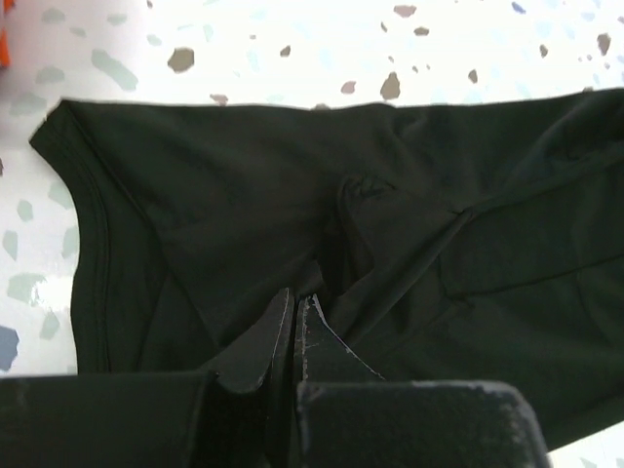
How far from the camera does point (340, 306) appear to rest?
0.213 m

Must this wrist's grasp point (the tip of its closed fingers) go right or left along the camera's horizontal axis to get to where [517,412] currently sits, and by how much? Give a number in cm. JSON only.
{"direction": "right", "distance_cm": 2.5}

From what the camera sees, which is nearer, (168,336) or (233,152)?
(168,336)

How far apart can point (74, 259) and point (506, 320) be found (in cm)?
25.6

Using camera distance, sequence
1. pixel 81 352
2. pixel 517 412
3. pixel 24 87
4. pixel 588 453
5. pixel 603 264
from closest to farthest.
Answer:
1. pixel 517 412
2. pixel 81 352
3. pixel 24 87
4. pixel 588 453
5. pixel 603 264

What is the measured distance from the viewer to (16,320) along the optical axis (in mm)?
181

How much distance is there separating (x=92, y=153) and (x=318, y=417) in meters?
0.220

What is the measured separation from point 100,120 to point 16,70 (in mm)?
54

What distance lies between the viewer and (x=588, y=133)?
292 mm

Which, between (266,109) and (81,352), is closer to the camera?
(81,352)

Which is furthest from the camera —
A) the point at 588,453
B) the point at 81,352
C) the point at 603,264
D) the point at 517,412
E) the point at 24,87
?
the point at 603,264

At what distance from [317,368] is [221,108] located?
19.4 cm

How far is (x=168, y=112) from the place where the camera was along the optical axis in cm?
22.0

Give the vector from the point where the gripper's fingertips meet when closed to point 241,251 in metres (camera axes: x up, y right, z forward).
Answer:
(0.017, -0.034, 0.061)

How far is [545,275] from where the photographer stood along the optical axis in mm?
261

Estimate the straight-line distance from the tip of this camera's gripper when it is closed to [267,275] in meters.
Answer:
0.067

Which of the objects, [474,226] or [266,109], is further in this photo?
[474,226]

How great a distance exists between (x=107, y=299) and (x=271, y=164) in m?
0.115

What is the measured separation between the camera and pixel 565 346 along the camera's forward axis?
9.84 inches

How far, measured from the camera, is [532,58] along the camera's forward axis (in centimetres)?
31.1

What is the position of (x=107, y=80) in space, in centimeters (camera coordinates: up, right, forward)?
(9.1, -12.2, 21.8)

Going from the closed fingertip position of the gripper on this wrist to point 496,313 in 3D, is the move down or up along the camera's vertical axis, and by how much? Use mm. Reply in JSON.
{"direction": "down", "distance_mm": 25}

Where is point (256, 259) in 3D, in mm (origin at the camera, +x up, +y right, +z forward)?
(-13, -34, 212)

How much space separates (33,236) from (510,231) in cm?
28.8

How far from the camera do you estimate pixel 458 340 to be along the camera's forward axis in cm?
23.3

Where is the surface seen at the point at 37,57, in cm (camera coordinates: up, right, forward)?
(10.1, -15.7, 21.0)

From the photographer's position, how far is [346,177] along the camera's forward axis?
234 mm
